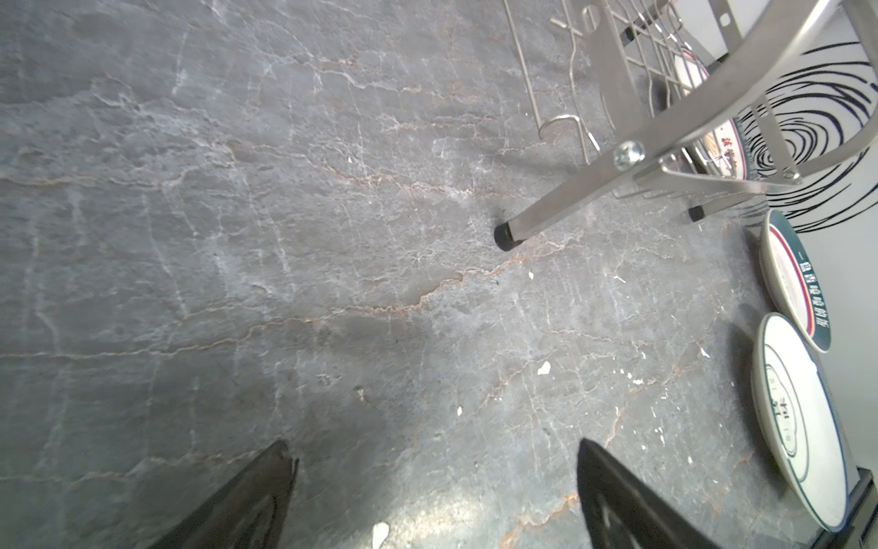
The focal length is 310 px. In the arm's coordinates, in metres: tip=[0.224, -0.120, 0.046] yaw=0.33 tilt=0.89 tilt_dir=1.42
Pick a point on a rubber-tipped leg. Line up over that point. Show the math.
Rubber-tipped leg: pixel (504, 241)
Spot straight below the gripper: (383, 435)
Offset right in the picture ≈ 0.073 m
Offset up in the picture ≈ 0.096 m
Picture right, in the arm's axes = (cos(yaw), sin(yaw)) = (cos(0.33), sin(0.33)) = (0.946, 0.324)
Picture up, in the arm's axes = (-sin(yaw), cos(yaw)) = (-0.324, 0.946)
Move = offset right × picture right + offset up × picture up = 0.073 × (0.946, 0.324) + 0.096 × (-0.324, 0.946) = (0.038, 0.114) m
New position = tip + move = (0.224, -0.120) + (0.038, 0.114) = (0.262, -0.006) m
Length of the move = √(0.038² + 0.114²) = 0.120 m
Lined up before the move (within 0.02 m)? 0.120 ≥ 0.02, so no
